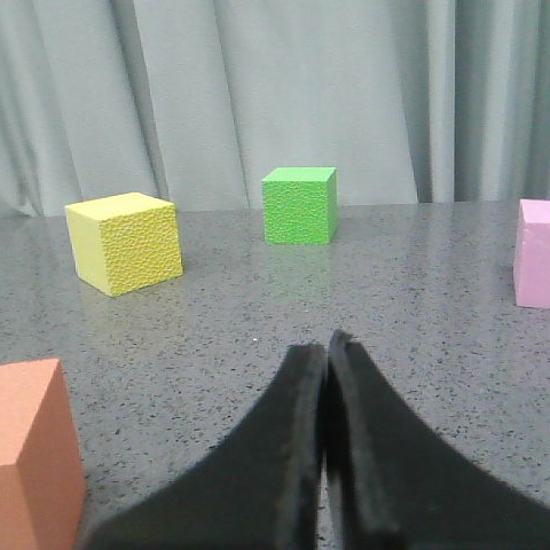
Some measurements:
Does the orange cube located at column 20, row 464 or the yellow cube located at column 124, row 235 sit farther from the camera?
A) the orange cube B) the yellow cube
B
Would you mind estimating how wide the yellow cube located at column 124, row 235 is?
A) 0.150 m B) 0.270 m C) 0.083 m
C
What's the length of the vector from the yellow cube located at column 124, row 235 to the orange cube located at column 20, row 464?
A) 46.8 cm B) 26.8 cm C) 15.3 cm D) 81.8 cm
B
